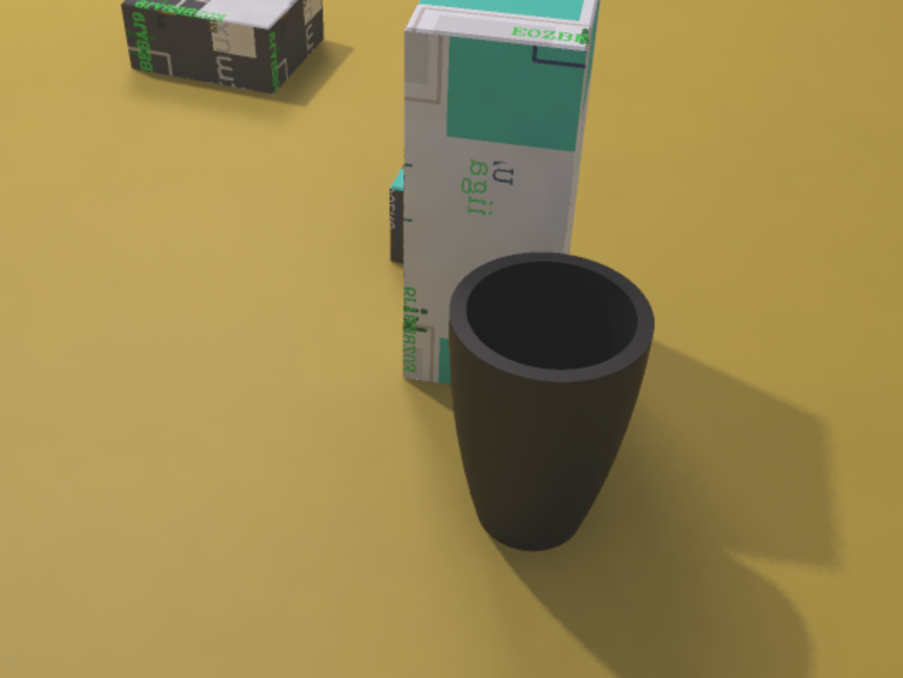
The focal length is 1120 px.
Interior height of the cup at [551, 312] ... 3 inches
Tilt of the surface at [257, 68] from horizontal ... 90 deg
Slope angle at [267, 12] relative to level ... 0 deg
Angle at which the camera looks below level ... 40 deg
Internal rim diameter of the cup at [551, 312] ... 2 inches
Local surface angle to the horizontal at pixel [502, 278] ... 89 deg
